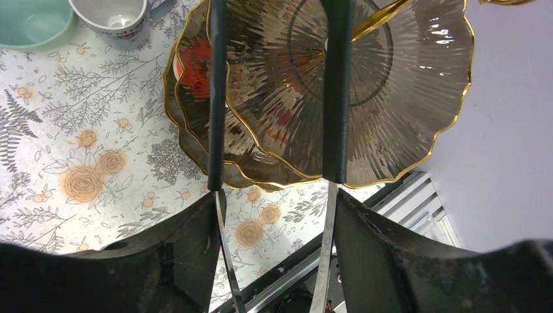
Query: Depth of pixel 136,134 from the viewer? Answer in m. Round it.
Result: It's 0.36 metres away.
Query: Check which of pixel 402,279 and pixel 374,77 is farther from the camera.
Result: Pixel 374,77 is further away.
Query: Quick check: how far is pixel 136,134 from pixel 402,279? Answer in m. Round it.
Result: Around 0.37 metres.
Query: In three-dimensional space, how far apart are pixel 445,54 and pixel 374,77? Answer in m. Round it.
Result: I get 0.05 metres.
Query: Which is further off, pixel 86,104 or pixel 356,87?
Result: Farther: pixel 86,104
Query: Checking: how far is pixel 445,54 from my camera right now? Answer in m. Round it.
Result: 0.18 metres, roughly.
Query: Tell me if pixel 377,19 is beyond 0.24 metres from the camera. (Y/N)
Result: N
